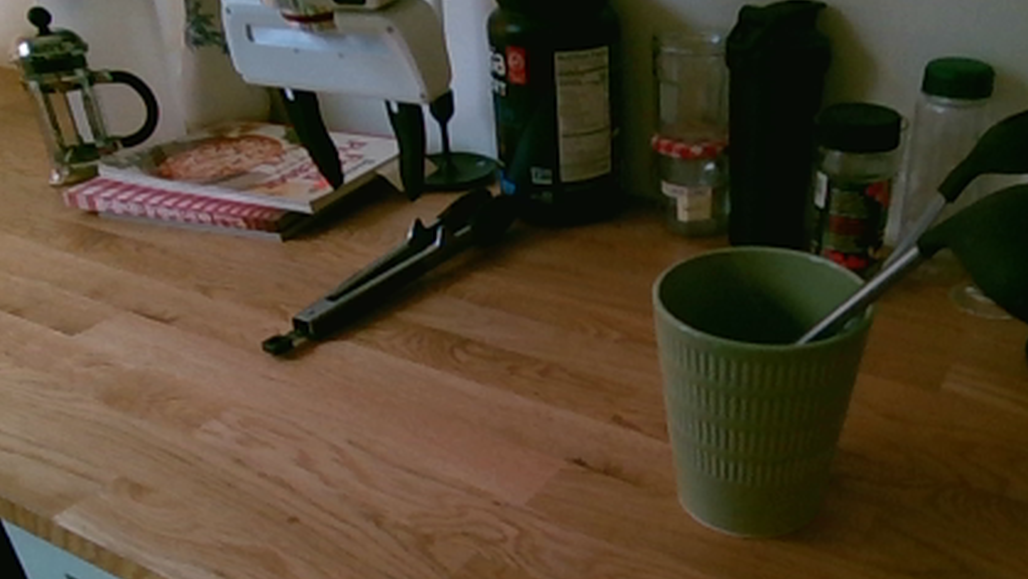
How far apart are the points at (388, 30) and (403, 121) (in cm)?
8.5
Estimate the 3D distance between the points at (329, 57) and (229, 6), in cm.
9.5
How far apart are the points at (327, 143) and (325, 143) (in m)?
0.003
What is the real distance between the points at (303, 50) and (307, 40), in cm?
1.0
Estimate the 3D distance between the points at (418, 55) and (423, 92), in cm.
3.0
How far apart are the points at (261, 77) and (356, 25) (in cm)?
13.1
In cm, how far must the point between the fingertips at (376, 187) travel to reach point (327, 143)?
5.6
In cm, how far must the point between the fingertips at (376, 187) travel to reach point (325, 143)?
5.7
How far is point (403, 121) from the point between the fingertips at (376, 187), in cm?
9.7
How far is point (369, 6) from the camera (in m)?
0.697
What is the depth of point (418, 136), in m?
0.809
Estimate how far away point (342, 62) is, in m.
0.759
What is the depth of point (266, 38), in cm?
77.8
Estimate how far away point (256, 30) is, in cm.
77.7
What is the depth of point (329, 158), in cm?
85.4
